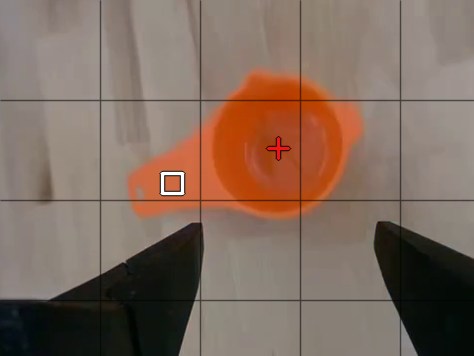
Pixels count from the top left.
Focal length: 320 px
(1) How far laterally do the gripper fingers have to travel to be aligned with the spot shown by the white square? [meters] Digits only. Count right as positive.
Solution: -0.059
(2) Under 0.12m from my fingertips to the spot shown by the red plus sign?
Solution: yes
